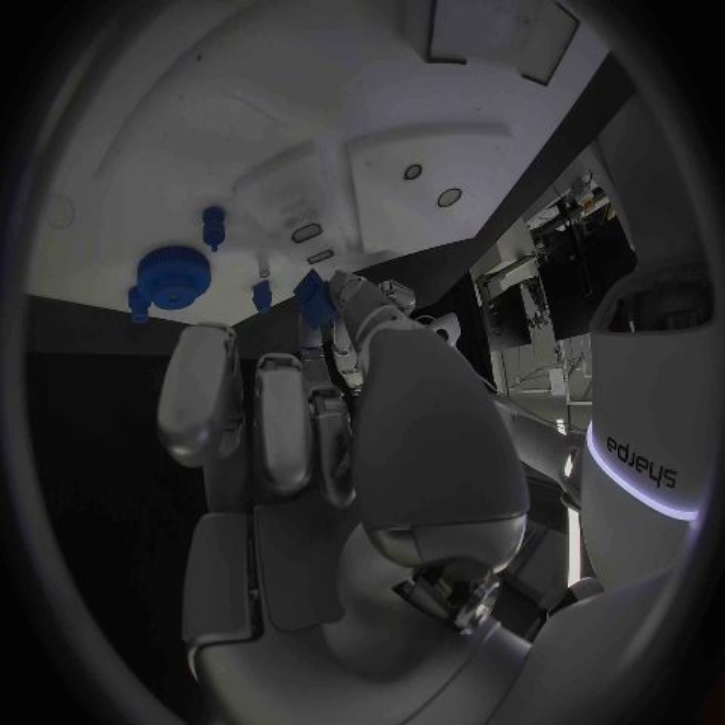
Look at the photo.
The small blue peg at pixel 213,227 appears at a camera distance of 94 mm.
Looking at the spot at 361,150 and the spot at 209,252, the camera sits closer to the spot at 361,150.
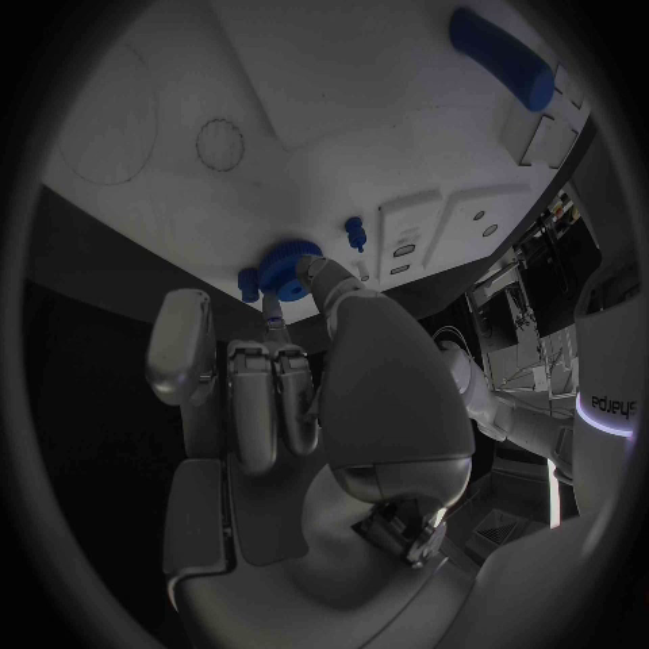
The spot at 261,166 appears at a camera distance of 78 mm.
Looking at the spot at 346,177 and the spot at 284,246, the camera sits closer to the spot at 346,177.
